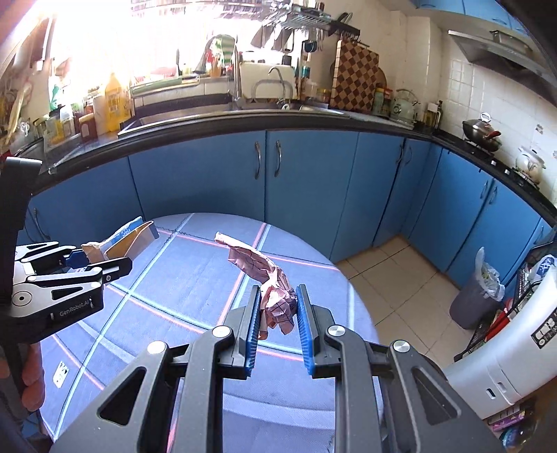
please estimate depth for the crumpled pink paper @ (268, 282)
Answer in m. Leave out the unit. 0.118
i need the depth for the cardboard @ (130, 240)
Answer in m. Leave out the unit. 0.173
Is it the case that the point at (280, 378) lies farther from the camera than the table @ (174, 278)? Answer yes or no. no
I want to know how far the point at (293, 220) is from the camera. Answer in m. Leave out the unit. 0.793
